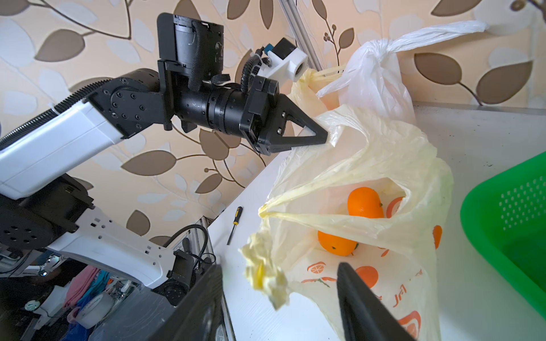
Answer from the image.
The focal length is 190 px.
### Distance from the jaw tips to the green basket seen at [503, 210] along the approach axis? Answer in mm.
148 millimetres

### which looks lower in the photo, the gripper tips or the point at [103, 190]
the gripper tips

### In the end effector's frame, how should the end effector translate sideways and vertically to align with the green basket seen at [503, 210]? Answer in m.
right by 0.306 metres, then down by 0.077 metres

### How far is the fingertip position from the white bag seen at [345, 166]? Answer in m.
0.135 metres

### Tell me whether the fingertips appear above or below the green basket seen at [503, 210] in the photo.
below

